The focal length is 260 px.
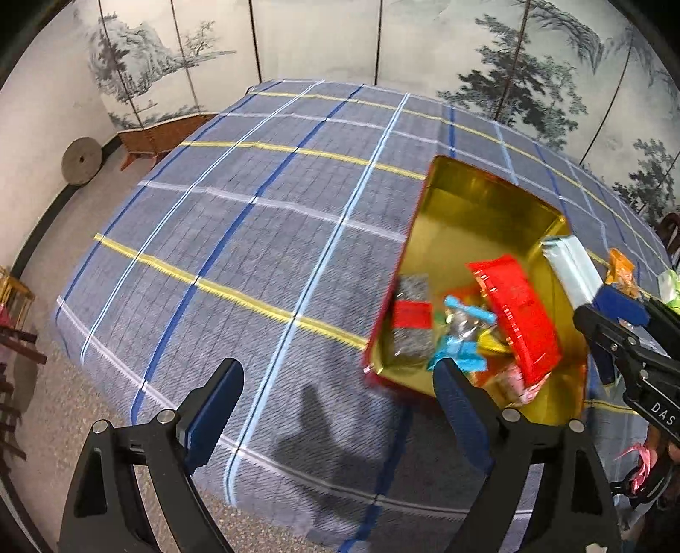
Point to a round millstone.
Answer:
[82, 161]

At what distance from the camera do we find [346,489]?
5.25 inches

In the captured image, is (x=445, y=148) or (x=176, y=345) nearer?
(x=176, y=345)

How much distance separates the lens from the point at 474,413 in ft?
0.23

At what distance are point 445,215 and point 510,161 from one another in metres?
0.23

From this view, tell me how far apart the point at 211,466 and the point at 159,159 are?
79.21 inches

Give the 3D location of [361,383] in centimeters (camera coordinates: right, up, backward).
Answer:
(1.6, -7.6, -17.6)

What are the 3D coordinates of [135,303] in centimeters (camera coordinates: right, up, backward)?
(-20.4, -2.4, -20.3)

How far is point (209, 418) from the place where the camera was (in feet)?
0.23

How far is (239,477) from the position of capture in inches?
5.24

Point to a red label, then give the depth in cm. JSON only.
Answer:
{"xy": [410, 315], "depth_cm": 16.3}

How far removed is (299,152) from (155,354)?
29.2 cm

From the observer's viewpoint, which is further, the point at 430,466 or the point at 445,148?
the point at 445,148

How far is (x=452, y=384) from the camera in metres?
0.09

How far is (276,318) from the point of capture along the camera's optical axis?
0.20 metres

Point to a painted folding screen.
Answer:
(319, 37)

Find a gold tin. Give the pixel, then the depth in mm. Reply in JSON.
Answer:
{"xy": [476, 221], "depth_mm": 261}

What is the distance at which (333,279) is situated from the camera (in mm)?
219

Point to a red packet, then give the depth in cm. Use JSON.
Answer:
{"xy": [518, 315], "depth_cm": 16.1}

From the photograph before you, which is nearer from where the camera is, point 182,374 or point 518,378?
point 518,378

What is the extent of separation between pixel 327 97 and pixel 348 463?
0.57 m

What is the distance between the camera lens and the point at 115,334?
18.4 centimetres
